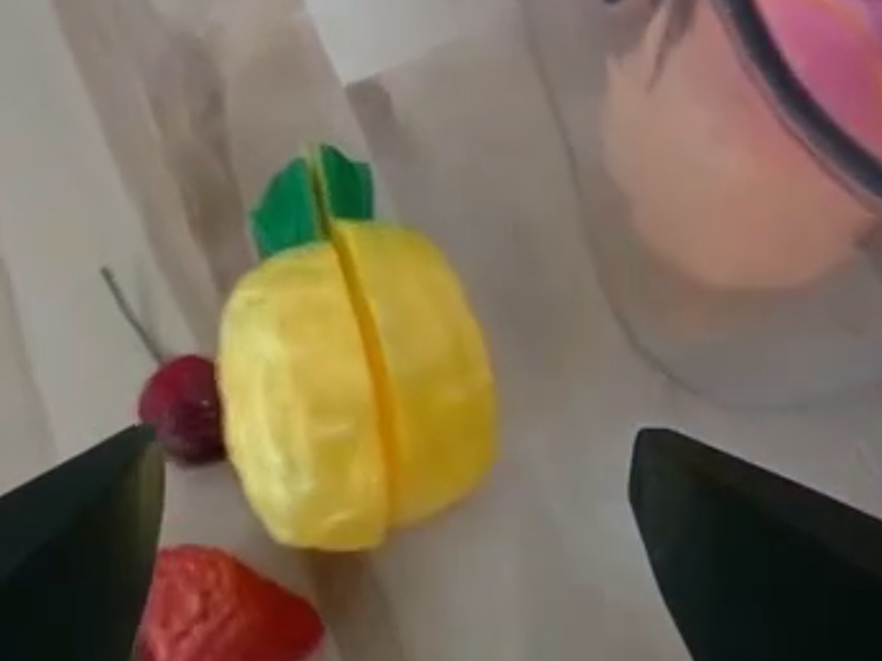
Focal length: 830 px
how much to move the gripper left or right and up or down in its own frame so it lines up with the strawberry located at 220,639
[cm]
The in-plane displacement from the gripper axis to the strawberry located at 220,639 amounts to 2.8 cm left and 4.3 cm down.

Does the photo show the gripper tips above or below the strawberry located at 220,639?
The gripper tips appear above the strawberry located at 220,639 in the photo.

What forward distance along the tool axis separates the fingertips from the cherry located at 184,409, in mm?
In the pointing direction, the distance still to close between the jaws and the cherry located at 184,409 is 46 mm.

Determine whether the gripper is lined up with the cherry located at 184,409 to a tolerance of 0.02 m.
no

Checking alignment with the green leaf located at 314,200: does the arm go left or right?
For alignment with the green leaf located at 314,200, the direction of travel is left.

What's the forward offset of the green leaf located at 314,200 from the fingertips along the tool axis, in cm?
The axial distance from the jaws to the green leaf located at 314,200 is 5.8 cm.

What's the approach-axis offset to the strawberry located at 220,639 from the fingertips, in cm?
The axial distance from the jaws to the strawberry located at 220,639 is 1.6 cm.

